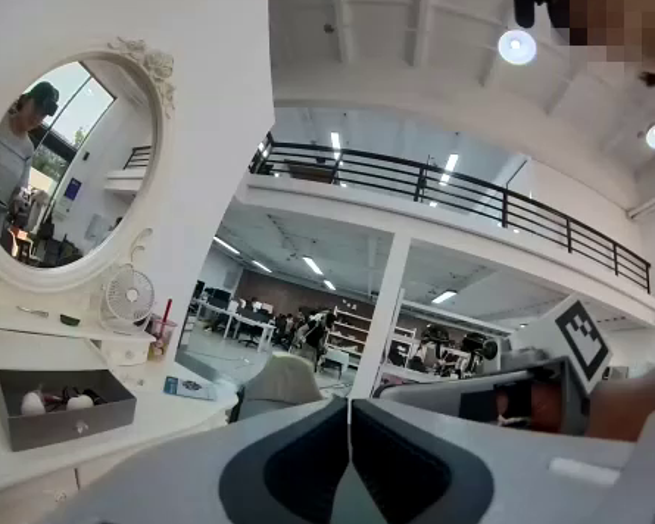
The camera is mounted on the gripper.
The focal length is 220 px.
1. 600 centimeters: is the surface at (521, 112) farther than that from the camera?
No
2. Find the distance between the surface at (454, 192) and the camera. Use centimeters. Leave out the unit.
322.5
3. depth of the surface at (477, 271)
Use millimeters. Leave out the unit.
3349
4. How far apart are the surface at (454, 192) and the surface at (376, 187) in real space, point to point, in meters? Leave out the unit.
1.276
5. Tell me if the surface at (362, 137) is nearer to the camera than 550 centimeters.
Yes
